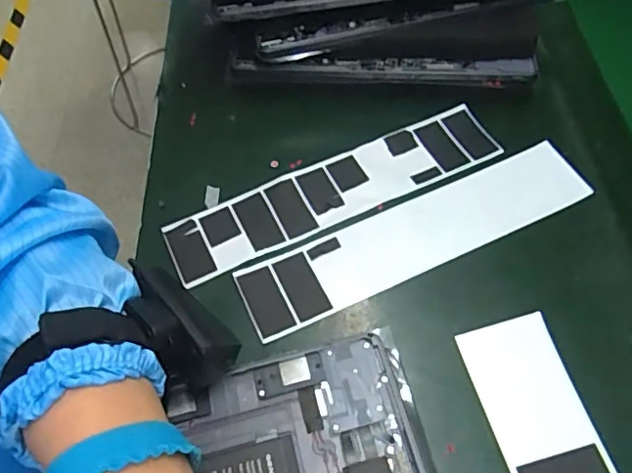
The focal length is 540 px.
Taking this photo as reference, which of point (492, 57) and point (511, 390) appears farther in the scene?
point (511, 390)

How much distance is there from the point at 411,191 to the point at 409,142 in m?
0.050

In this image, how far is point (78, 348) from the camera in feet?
0.816

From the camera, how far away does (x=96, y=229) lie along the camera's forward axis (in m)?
0.333

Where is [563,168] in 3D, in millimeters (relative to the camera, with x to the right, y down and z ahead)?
(190, -52, 418)

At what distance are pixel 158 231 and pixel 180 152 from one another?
8.0cm

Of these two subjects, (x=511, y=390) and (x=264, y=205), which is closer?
(x=264, y=205)

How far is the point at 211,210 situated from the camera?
0.416 m

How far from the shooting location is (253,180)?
0.430 m

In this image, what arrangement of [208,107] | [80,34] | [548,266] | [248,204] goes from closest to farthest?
[548,266], [248,204], [208,107], [80,34]

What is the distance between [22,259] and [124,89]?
1268mm

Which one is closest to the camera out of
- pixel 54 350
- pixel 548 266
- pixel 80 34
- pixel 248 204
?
pixel 54 350

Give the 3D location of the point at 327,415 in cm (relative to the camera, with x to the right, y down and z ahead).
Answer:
(0.6, 10.1, 30.5)

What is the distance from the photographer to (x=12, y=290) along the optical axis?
0.269 metres

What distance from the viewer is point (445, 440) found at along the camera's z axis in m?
0.320

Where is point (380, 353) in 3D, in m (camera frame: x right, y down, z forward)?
(0.038, 0.069, 0.321)

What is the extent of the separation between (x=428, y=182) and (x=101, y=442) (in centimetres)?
29.5

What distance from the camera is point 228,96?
1.537 ft

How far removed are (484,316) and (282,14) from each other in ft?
0.904

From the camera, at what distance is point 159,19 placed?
5.489ft

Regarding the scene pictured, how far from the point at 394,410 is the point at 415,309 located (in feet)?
0.265

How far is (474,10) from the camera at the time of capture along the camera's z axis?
1.486ft

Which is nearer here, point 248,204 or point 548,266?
point 548,266
